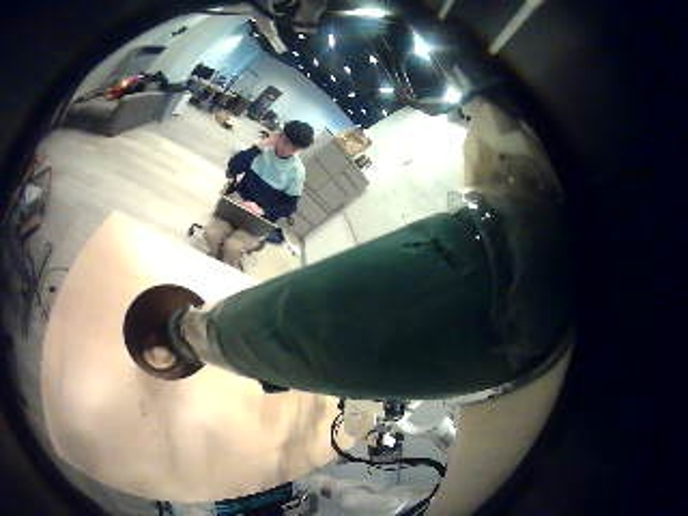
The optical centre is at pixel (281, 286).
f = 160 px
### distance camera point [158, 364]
22 cm

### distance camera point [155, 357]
22 cm

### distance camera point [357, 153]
145 cm

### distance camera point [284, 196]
108 cm

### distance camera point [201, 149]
191 cm

